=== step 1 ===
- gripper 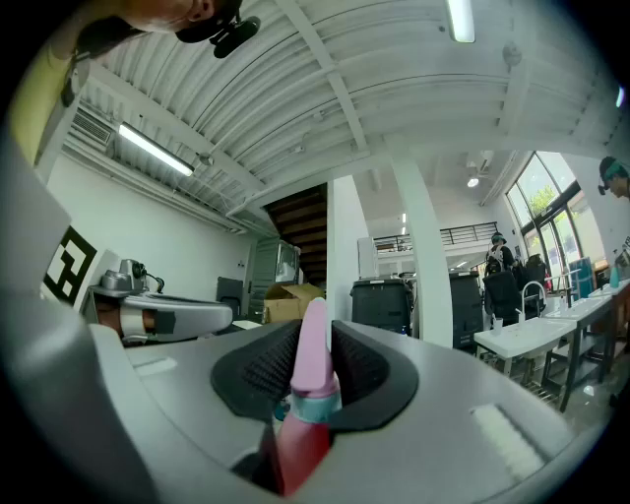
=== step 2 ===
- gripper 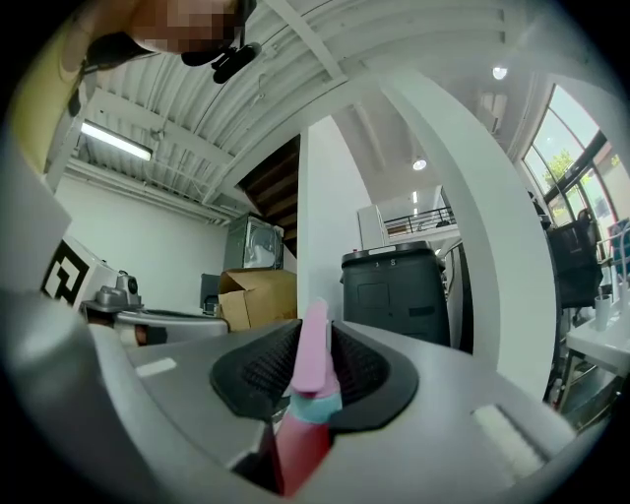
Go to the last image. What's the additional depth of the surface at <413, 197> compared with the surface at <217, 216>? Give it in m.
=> 2.4 m farther.
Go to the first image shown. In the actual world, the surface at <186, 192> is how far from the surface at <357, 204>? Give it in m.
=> It comes to 3.6 m.
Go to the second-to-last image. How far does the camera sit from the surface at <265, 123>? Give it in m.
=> I'd say 1.3 m.
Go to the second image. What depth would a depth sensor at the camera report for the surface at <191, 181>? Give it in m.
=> Estimated at 2.0 m.
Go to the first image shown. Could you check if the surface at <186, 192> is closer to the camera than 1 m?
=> no
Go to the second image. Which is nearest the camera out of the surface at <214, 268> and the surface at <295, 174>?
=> The surface at <295, 174> is nearer the lens.
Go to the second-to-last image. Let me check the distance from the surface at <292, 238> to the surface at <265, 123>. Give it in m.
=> It's about 2.1 m.
